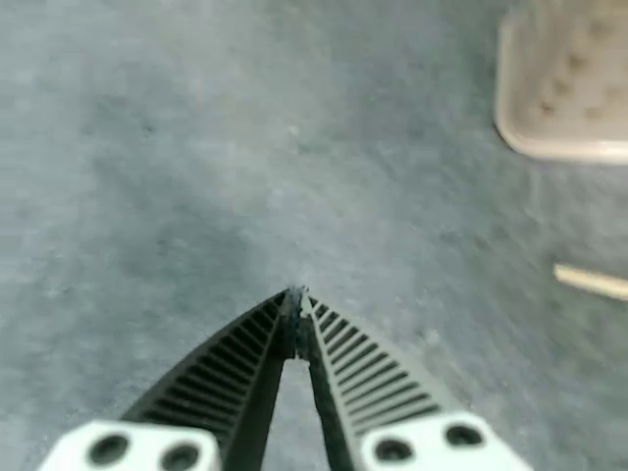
Subtracting the depth of pixel column 390, row 450 from that of pixel column 53, row 87 gives one hundred seventy-nine millimetres.
Along the camera's viewing axis, pixel column 200, row 56 is two hundred thirty-eight millimetres out.
Pixel column 567, row 429 has a depth from the camera of one hundred seventy millimetres.
From the viewpoint of this photo, pixel column 549, row 149 is one hundred ninety-four millimetres away.
The distance between the camera and pixel column 480, row 373 comes out to one hundred seventy-nine millimetres.
